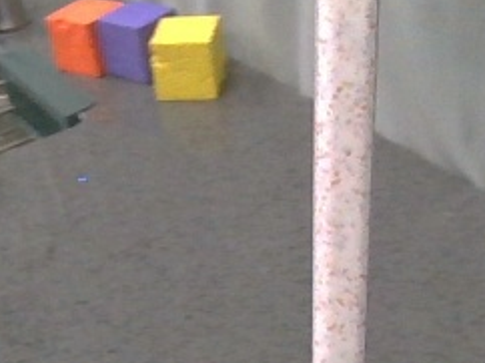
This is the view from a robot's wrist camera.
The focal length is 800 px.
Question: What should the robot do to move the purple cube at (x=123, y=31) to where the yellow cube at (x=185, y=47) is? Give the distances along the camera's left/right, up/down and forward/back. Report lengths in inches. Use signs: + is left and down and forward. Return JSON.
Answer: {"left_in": -2.7, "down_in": 1.1, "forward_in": -2.0}

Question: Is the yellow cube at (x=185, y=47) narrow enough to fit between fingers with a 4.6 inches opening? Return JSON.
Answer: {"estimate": true}

